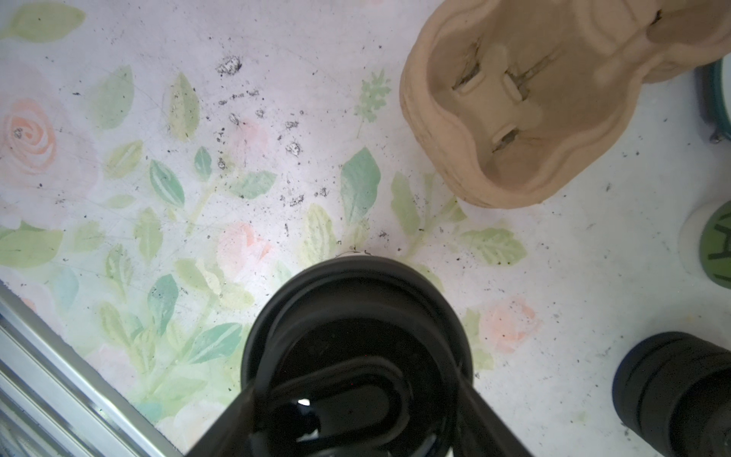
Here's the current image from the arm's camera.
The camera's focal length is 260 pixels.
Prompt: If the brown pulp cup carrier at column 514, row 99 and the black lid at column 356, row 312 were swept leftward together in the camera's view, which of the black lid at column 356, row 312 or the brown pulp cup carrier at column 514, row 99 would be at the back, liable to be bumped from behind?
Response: the brown pulp cup carrier

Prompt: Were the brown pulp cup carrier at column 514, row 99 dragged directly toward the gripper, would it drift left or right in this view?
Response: left

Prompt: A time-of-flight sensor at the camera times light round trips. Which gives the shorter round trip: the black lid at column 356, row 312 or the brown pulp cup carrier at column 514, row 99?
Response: the black lid

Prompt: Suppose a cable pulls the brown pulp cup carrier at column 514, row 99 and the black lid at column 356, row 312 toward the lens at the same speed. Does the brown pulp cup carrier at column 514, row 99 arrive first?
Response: no

